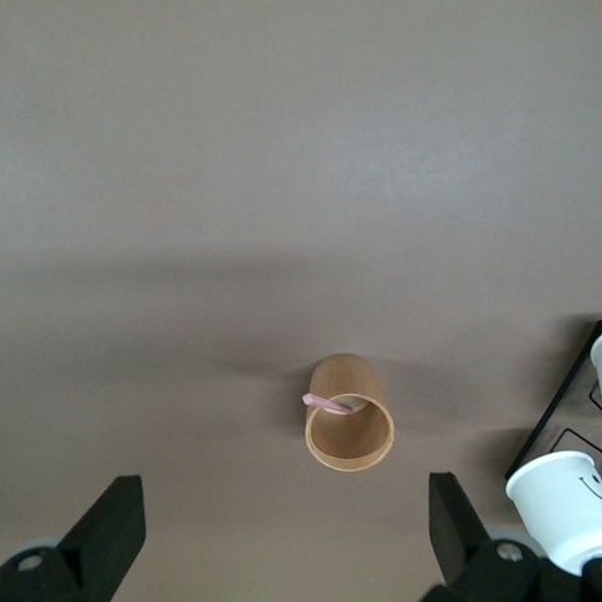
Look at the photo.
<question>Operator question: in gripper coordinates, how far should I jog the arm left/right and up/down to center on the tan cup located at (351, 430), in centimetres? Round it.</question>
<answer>right: 5 centimetres, down: 12 centimetres</answer>
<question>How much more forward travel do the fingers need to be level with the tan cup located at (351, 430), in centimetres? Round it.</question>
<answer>approximately 34 centimetres</answer>
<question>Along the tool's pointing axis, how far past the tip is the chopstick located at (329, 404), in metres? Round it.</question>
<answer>approximately 0.27 metres</answer>
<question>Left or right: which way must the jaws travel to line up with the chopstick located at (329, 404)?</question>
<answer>right</answer>
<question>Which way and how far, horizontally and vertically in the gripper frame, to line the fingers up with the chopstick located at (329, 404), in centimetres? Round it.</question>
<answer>right: 2 centimetres, down: 6 centimetres</answer>
